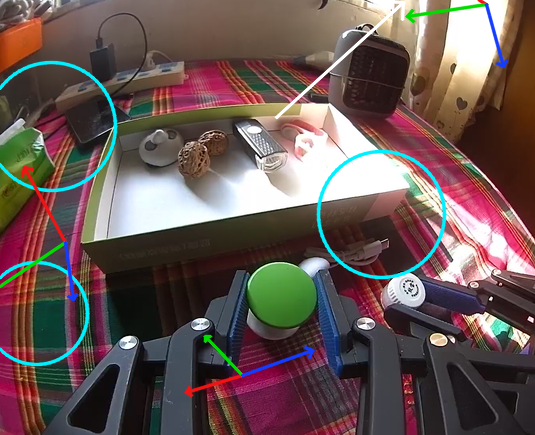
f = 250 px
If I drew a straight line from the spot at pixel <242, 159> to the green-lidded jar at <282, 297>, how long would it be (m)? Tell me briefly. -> About 0.155m.
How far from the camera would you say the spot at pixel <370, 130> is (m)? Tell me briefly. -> Looks like 0.306m.
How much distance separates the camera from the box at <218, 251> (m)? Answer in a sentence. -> It's about 0.156m away.
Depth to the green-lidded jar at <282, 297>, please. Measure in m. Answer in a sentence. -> That's 0.106m.
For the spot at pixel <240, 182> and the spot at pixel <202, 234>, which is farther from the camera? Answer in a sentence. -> That would be the spot at pixel <240, 182>.
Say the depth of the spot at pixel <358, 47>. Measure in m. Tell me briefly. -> About 0.245m from the camera.
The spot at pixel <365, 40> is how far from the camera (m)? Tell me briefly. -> 0.238m or so.
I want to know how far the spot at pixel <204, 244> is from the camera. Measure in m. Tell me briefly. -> Approximately 0.146m.
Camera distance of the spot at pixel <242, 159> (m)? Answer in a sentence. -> It's roughly 0.227m from the lens.
